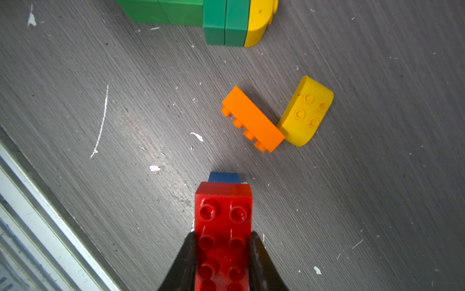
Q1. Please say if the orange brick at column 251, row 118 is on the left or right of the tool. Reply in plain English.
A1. Right, as far as I can tell.

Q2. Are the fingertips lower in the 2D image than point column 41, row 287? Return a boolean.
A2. False.

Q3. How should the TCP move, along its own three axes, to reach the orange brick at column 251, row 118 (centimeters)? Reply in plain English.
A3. Shift 2.3 centimeters to the right, 4.4 centimeters up and 7.8 centimeters forward.

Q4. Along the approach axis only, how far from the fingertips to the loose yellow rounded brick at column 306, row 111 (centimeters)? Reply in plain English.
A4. Approximately 9.1 centimeters.

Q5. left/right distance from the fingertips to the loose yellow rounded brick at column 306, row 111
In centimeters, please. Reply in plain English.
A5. About 7.7 centimeters to the right, I think.

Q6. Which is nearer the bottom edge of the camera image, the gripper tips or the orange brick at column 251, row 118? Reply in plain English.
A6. The gripper tips are nearer the bottom of the camera image than the orange brick at column 251, row 118.

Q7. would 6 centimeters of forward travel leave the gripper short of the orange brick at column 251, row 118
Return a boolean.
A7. True

